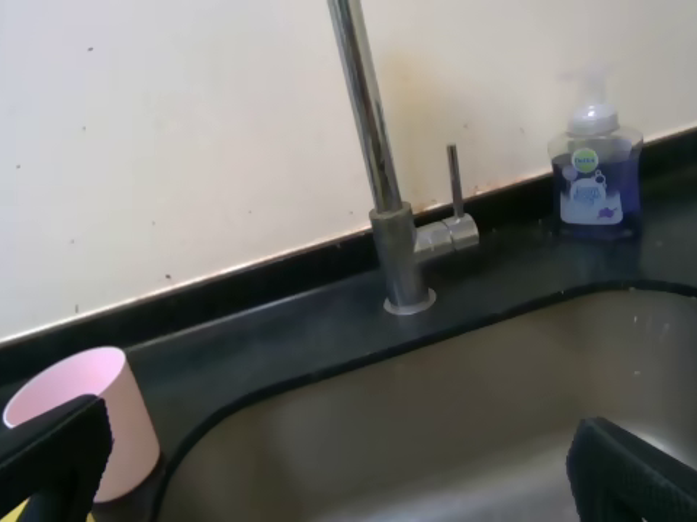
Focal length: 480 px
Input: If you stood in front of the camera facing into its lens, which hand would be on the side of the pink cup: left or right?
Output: Right.
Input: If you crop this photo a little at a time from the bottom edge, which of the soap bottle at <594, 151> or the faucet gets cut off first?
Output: The faucet.
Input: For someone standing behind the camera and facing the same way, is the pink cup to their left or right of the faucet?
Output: Left.
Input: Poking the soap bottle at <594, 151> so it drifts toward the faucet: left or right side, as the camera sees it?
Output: Right.
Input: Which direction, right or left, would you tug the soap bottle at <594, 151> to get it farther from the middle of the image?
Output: Right.
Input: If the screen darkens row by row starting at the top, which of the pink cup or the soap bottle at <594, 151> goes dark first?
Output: The soap bottle.
